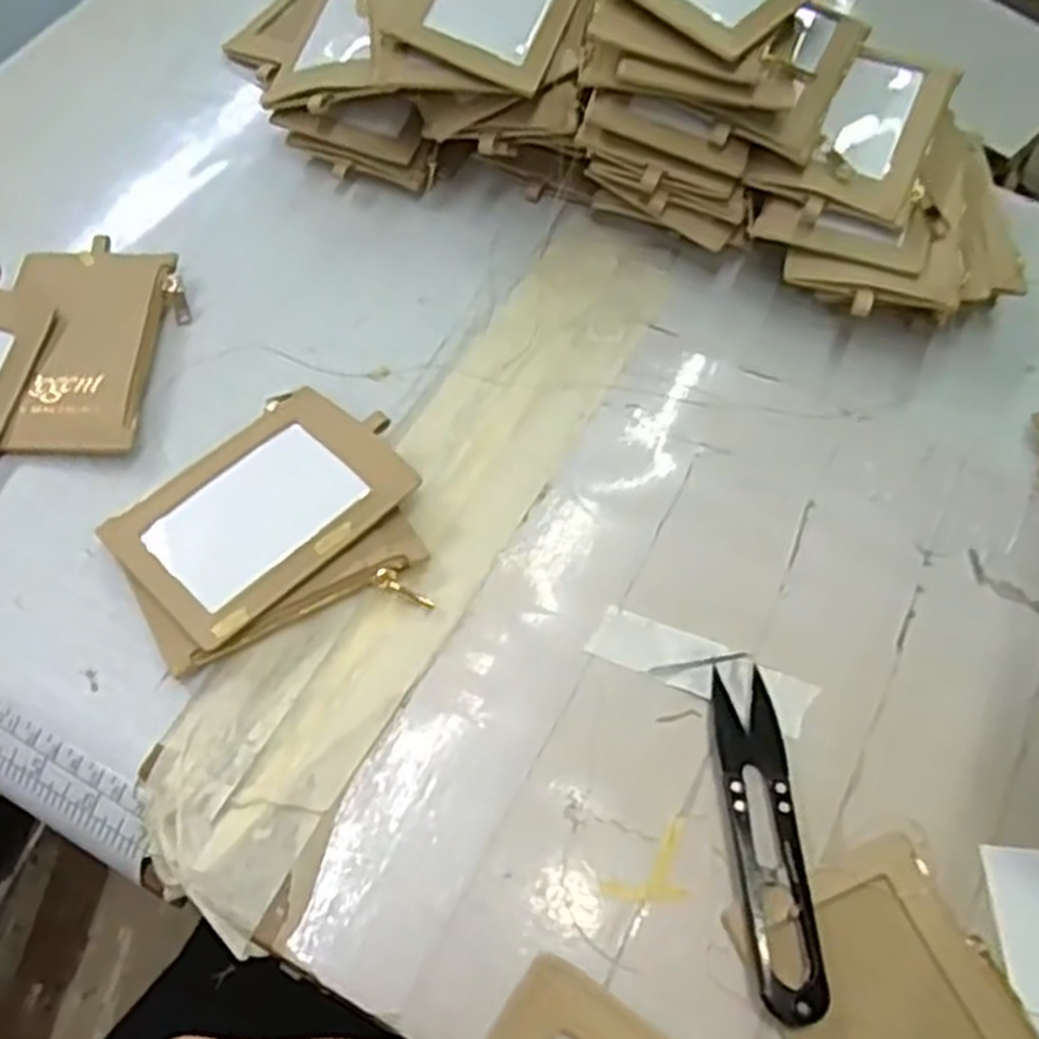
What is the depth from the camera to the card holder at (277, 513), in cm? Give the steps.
Edge pixels: (144, 598), (379, 430)
Physical size parallel to the image plane ≈ 11.6 cm
Size in the image = √((379 - 144)² + (598 - 430)²) = 289 px
Focal length ≈ 910 px
Depth = focal length · physical size / size in the image = 910 · 11.6 / 289 = 36.5 cm
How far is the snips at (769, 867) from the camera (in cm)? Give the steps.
Edge pixels: (719, 661), (787, 1027)
Physical size parallel to the image plane ≈ 13.3 cm
Size in the image = √((787 - 719)² + (1027 - 661)²) = 372 px
Depth = focal length · physical size / size in the image = 910 · 13.3 / 372 = 32.5 cm
